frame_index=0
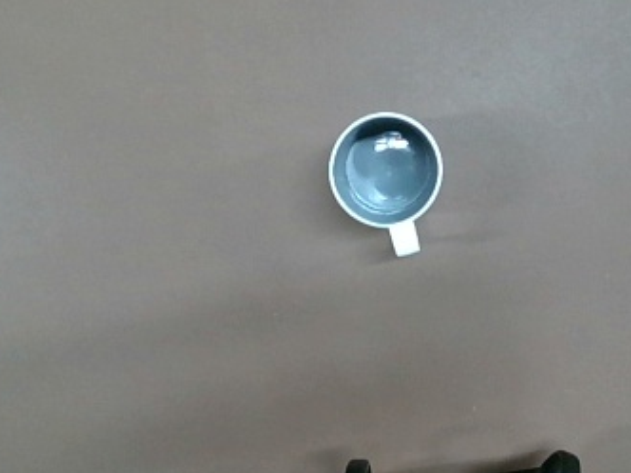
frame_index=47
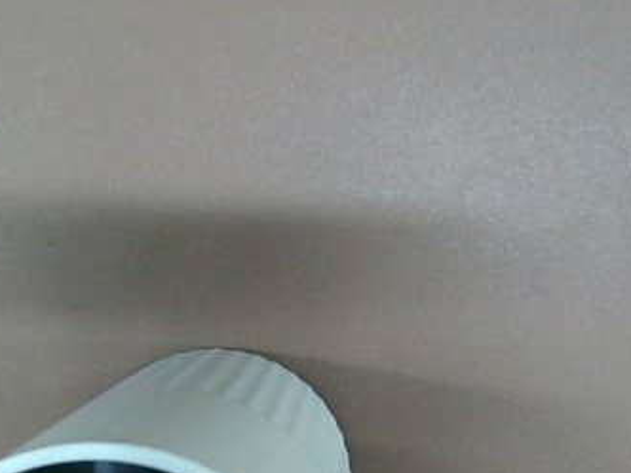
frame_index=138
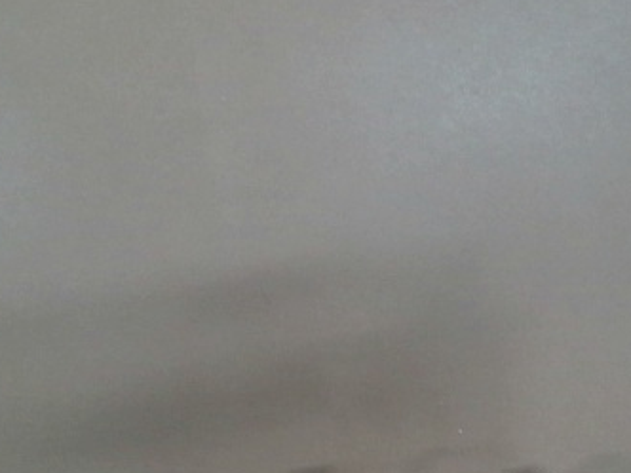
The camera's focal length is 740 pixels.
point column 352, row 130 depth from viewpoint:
0.605 m
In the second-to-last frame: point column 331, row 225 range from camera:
0.210 m
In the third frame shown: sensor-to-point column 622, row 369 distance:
0.601 m
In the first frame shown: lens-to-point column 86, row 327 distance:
0.676 m
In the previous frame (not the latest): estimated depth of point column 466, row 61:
0.206 m
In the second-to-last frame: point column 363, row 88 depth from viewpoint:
0.208 m
